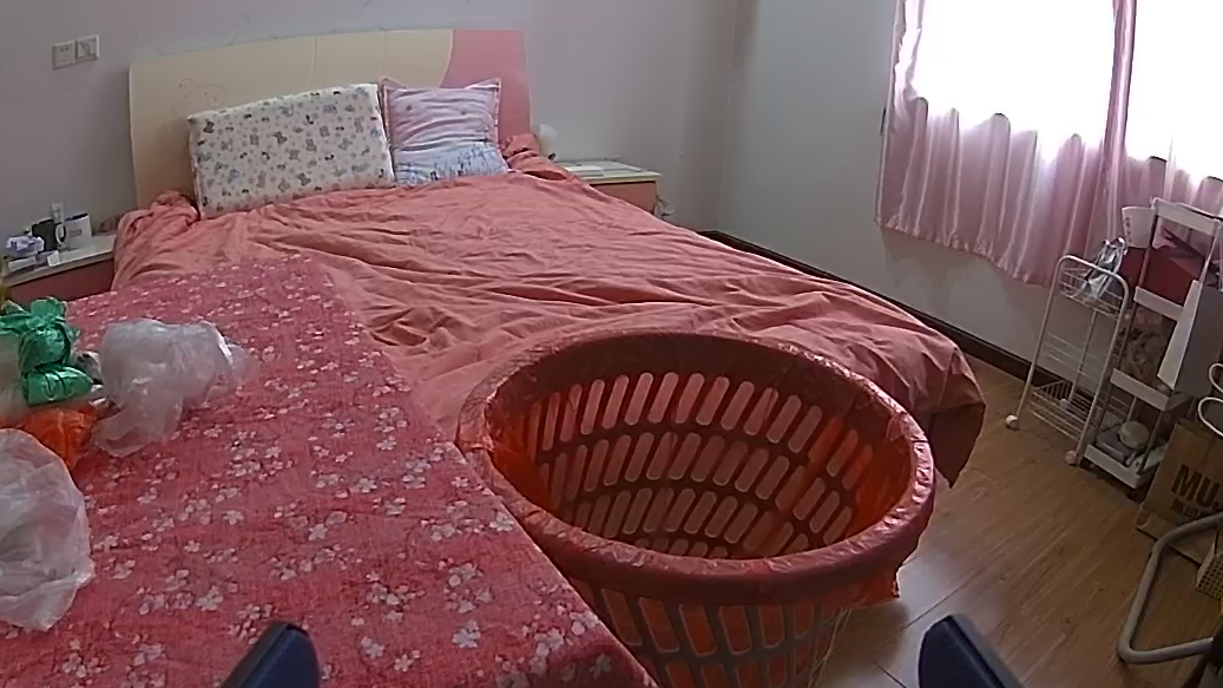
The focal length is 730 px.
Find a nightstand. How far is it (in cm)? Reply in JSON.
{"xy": [624, 176], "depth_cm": 272.9}
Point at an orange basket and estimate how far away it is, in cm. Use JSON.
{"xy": [722, 490], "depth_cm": 57.6}
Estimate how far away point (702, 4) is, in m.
2.929
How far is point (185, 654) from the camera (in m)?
0.178
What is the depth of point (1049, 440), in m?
1.958
